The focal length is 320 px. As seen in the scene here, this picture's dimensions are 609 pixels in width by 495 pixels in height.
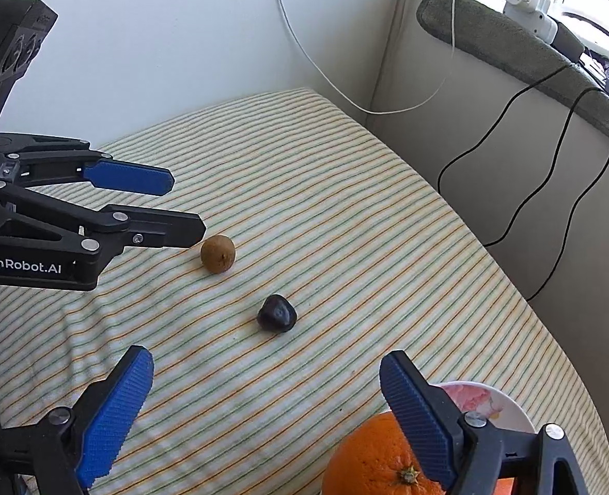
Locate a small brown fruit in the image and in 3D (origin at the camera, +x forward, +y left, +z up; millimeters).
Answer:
(218, 253), at (212, 58, -4)

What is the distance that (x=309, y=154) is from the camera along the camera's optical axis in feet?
1.03

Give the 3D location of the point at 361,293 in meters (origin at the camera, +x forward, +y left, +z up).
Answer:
(0.232, -0.042, -0.033)

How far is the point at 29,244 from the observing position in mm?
78

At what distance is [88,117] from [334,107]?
0.29 m

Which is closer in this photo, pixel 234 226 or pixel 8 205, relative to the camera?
pixel 8 205

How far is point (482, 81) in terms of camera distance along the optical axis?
1.076 feet

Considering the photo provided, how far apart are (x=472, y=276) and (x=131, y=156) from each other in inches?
13.61

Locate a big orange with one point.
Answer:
(375,493)

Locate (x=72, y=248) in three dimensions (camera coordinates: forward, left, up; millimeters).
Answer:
(89, 79, 1)

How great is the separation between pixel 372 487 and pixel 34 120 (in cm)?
39.0

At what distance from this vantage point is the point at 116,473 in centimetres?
13.0

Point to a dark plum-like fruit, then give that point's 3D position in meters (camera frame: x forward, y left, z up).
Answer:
(277, 313), at (0.197, 0.017, -0.042)

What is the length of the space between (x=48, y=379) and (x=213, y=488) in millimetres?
134

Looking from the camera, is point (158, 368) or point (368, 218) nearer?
point (158, 368)

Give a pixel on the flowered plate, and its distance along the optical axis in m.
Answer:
[494, 404], 0.167 m

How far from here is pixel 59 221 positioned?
98 mm

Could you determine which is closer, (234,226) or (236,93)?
(234,226)

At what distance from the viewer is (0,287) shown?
17.6 centimetres

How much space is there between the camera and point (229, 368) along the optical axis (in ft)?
0.60

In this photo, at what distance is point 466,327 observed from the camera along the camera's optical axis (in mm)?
228
